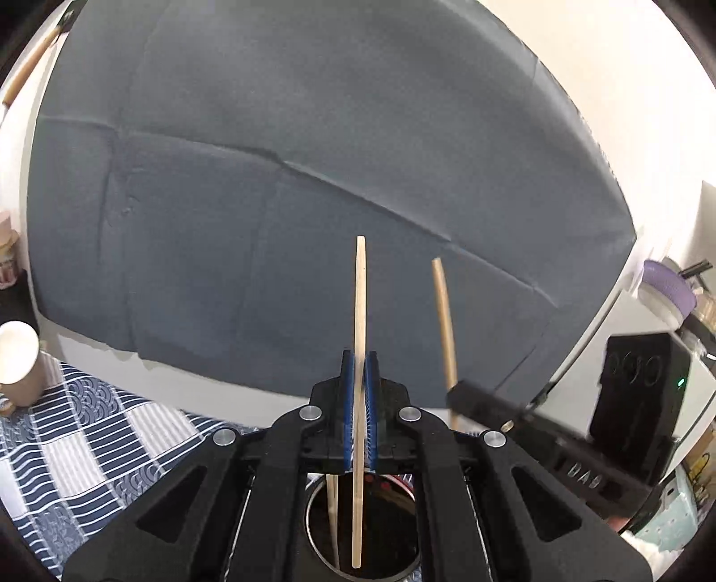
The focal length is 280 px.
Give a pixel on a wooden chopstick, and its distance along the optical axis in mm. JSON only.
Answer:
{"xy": [360, 314], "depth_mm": 134}

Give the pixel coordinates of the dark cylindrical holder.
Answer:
(322, 537)

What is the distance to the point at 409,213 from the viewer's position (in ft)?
0.935

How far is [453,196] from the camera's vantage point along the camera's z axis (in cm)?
28.5

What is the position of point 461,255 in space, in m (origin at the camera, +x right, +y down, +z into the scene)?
(0.131, -0.045, 0.328)

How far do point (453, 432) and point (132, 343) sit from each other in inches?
16.22

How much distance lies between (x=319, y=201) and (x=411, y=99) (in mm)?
141

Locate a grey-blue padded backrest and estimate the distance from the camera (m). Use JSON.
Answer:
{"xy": [313, 179], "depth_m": 0.246}

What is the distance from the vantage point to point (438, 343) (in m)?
0.404

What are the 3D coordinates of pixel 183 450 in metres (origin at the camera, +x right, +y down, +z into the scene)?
(-0.209, 0.192, 0.242)

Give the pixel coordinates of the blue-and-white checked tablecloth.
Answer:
(90, 439)

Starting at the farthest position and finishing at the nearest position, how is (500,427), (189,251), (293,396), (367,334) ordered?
(293,396), (367,334), (189,251), (500,427)

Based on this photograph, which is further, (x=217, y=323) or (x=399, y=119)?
(x=217, y=323)

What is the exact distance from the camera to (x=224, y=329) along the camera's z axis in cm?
31.1

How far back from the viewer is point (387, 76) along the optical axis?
0.205m

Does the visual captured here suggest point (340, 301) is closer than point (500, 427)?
No

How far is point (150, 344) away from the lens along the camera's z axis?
0.297m

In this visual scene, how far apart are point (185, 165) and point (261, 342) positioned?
22.8 cm

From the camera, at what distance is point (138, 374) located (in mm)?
296

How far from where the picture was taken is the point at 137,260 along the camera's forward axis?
239 millimetres

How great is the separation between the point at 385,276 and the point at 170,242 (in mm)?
247
